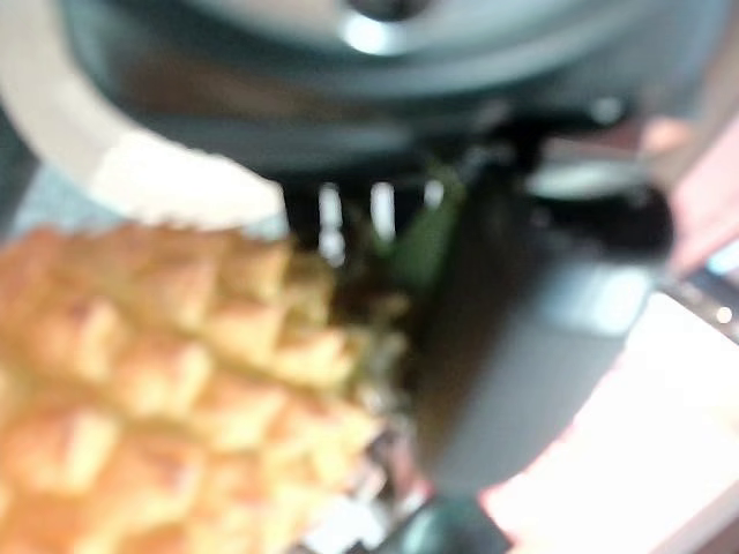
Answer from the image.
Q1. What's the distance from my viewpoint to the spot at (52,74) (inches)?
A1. 6.6 inches

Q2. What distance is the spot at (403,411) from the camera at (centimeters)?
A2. 8.8 centimeters

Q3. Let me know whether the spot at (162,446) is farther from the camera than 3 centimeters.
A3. Yes

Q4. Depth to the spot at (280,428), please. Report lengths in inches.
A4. 2.9 inches

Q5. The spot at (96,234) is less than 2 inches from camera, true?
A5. No

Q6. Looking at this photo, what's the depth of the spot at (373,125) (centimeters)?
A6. 6.7 centimeters

